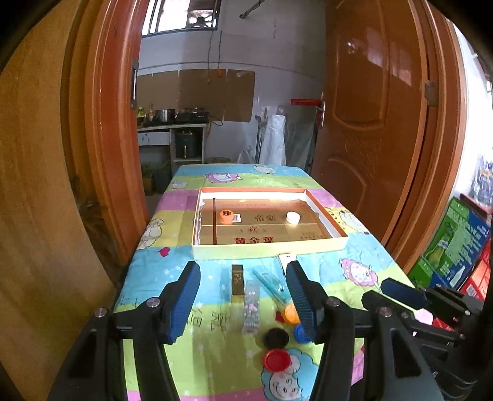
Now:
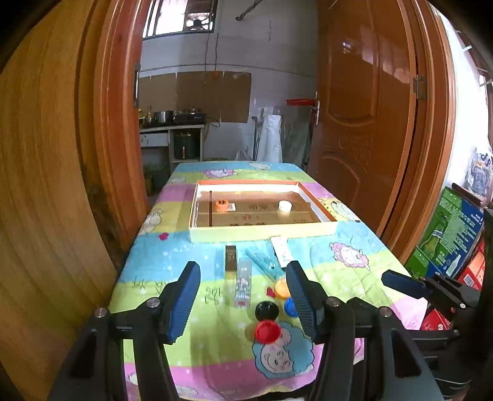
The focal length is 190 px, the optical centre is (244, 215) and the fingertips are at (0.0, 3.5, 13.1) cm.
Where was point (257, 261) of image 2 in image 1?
[265, 282]
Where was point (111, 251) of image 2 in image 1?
[108, 268]
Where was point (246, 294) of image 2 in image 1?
[254, 322]
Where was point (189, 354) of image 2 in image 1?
[197, 384]
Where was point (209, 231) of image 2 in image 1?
[213, 248]
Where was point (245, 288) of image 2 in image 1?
[254, 315]
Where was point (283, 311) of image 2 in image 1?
[292, 338]
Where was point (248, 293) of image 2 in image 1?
[257, 320]
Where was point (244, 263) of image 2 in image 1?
[252, 287]
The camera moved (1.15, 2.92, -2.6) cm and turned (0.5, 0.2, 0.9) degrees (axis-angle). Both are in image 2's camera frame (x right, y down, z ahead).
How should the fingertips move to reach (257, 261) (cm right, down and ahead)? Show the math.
In image 1: (265, 282)
Lens distortion: too large to triangulate
Depth ≈ 29.5 cm
Right of the camera ≈ 2.1 cm
Down from the camera ≈ 7.3 cm
Offset = (right, down, depth) - fingertips = (2.1, 7.3, 29.5) - (0.0, 3.5, 13.1) = (2.1, 3.8, 16.4) cm
Is that point where the fingertips would close? no
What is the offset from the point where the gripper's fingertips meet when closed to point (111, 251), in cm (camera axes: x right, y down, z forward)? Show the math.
In image 1: (108, 268)
Lens distortion: too large to triangulate
Depth ≈ 26.2 cm
Right of the camera ≈ -22.7 cm
Down from the camera ≈ 6.1 cm
Offset = (right, down, depth) - fingertips = (-22.7, 6.1, 26.2) - (0.0, 3.5, 13.1) = (-22.7, 2.6, 13.1) cm
Is that point where the fingertips would close? no
